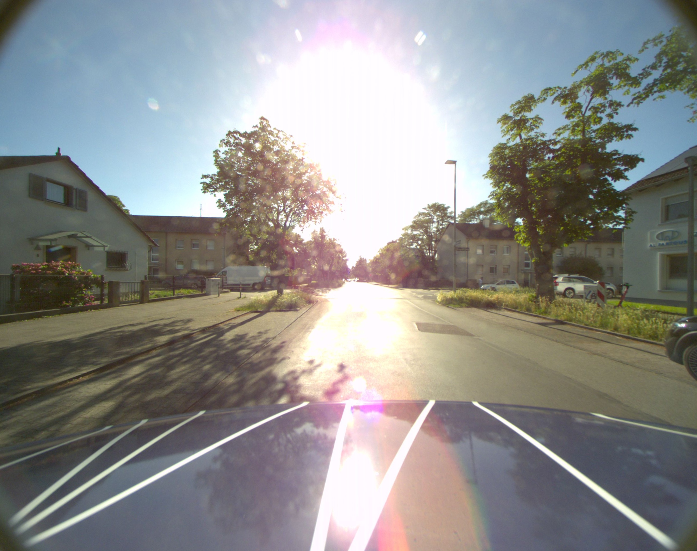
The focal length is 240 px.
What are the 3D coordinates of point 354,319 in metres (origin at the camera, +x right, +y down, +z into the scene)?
(0.18, 1.56, 9.36)

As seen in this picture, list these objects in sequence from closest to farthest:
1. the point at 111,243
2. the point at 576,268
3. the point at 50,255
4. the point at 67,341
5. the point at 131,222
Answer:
the point at 67,341 → the point at 50,255 → the point at 111,243 → the point at 131,222 → the point at 576,268

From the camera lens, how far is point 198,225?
3446 cm

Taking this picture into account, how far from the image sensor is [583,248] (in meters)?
35.7

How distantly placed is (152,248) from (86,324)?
916cm

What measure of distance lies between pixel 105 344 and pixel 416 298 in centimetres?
1660

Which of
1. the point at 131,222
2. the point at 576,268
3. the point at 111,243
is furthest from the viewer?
the point at 576,268

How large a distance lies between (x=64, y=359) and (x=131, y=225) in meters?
11.6

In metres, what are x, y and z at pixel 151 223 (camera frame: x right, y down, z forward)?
(-27.74, -7.62, 34.28)

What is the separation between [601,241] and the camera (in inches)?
1400

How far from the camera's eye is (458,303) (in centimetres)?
1301

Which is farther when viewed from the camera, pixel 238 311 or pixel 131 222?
pixel 131 222

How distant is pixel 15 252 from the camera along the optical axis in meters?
8.71

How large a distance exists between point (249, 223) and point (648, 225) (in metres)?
20.3

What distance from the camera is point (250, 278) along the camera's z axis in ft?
81.7

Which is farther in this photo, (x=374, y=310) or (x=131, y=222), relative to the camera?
(x=131, y=222)

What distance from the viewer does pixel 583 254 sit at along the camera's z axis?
35.7 meters

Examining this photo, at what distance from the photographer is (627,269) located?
1363cm

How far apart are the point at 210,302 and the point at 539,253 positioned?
15700 millimetres

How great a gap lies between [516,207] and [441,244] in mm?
33756

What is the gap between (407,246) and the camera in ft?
172

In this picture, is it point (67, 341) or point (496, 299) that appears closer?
point (67, 341)

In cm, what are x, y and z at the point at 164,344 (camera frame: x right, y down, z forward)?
(-425, 152, 561)
